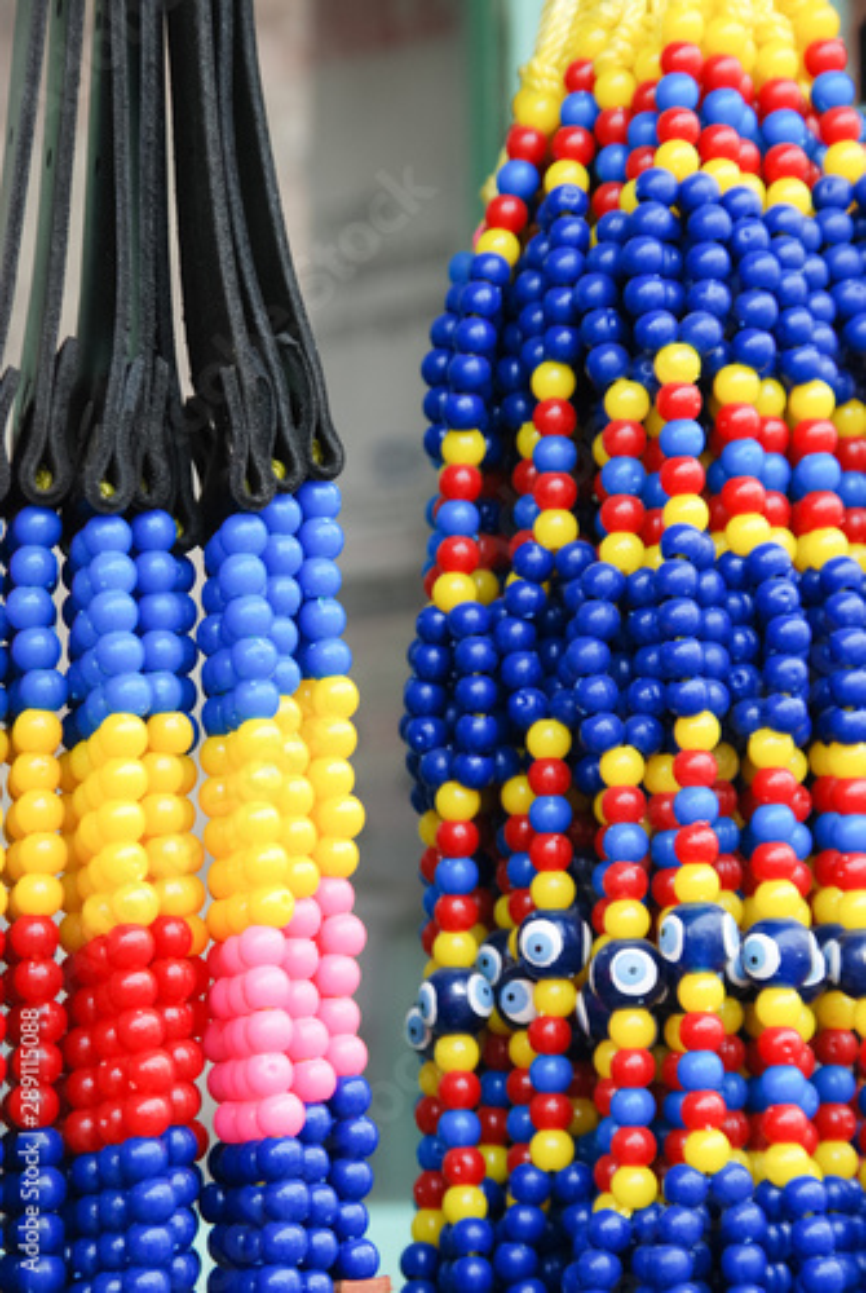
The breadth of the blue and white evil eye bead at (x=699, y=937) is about 1.1 cm.
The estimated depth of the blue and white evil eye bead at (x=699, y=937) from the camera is 41.3 cm.
